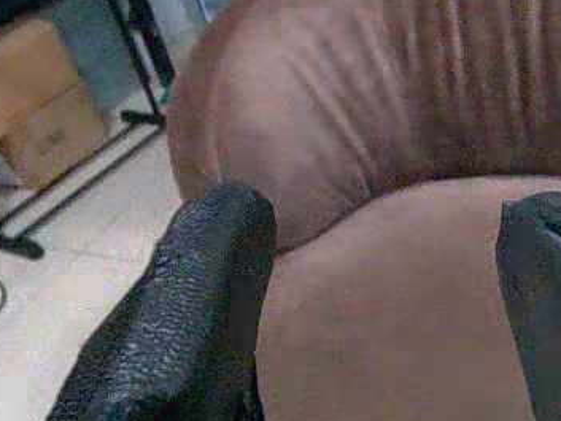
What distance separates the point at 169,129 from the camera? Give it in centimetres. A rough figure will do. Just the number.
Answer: 79
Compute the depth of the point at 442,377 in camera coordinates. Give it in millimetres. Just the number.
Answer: 582
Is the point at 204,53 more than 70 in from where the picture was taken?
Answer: No.
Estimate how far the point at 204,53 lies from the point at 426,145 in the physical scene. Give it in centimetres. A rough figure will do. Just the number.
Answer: 31
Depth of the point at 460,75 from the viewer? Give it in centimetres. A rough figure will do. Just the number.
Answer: 80
